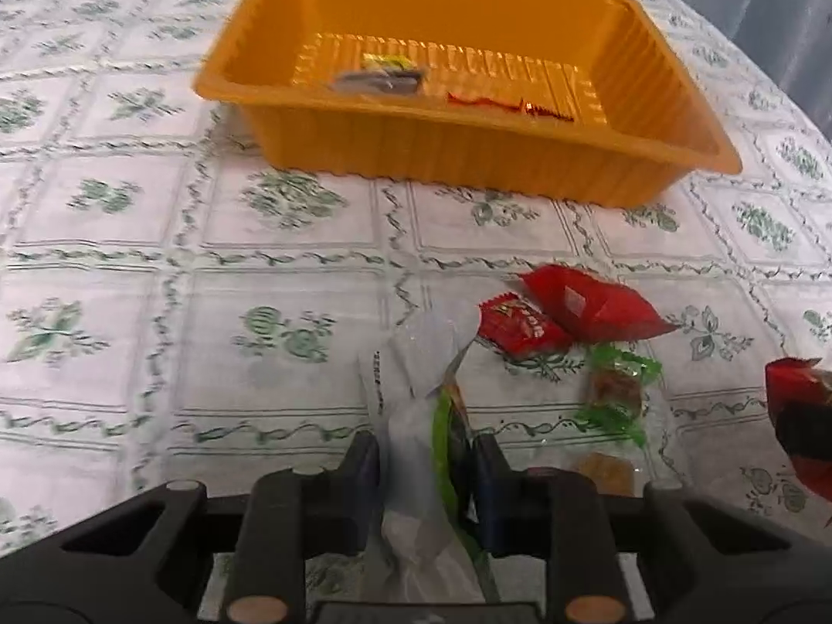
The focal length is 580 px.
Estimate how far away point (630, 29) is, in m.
0.36
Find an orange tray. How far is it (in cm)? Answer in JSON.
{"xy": [581, 52], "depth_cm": 40.1}
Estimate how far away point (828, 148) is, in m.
0.44
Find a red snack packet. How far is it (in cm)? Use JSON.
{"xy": [594, 310], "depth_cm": 22.2}
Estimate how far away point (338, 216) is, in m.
0.27
